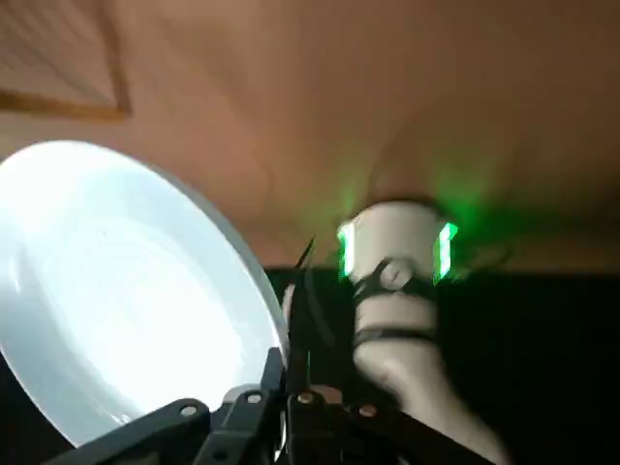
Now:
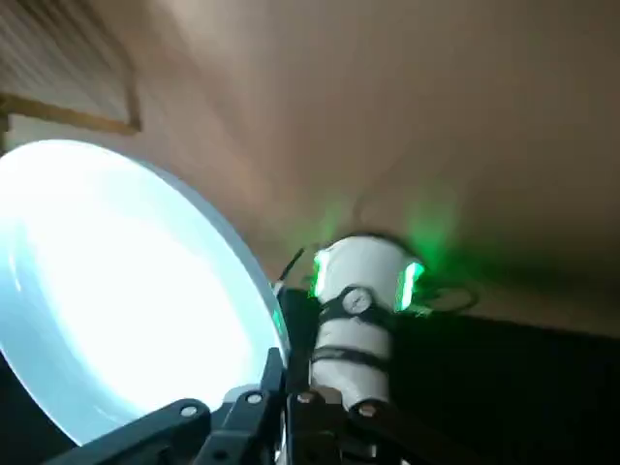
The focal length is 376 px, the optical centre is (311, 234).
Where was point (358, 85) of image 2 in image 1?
[388, 26]
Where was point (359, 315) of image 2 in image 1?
[401, 289]
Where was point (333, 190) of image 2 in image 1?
[357, 155]
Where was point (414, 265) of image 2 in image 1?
[447, 227]
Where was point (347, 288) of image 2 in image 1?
[382, 261]
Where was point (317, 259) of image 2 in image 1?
[341, 234]
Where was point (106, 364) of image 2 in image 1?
hidden
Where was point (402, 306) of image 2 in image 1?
[441, 272]
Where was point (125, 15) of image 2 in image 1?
out of view
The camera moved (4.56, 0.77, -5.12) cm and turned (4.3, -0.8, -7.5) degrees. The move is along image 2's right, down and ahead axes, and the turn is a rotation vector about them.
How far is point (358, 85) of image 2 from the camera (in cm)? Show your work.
Same point in image 1: (388, 26)
Lens distortion: small
Corrected for the turn = (388, 26) rotated by (-4.3, 0.8, 7.5) degrees = (414, 72)
Disparity in x = 414 − 358 = 56 px
Pixels from centre = 414 − 311 = 103 px
Depth = (focal length × move right − pixels from centre × move ahead) / disparity = (376 × 4.56 − 103 × (-5.12)) / 56 = (1714.56 − (-527.36)) / 56 = 2241.92 / 56 = 40.0 cm
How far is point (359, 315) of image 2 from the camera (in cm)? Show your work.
Same point in image 1: (401, 289)
Lens distortion: small
Corrected for the turn = (401, 289) rotated by (-4.3, 0.8, 7.5) degrees = (398, 330)
Disparity in x = 398 − 359 = 39 px
Pixels from centre = 398 − 311 = 87 px
Depth = (focal length × move right − pixels from centre × move ahead) / disparity = (376 × 4.56 − 87 × (-5.12)) / 39 = (1714.56 − (-445.44)) / 39 = 2160 / 39 = 55.4 cm
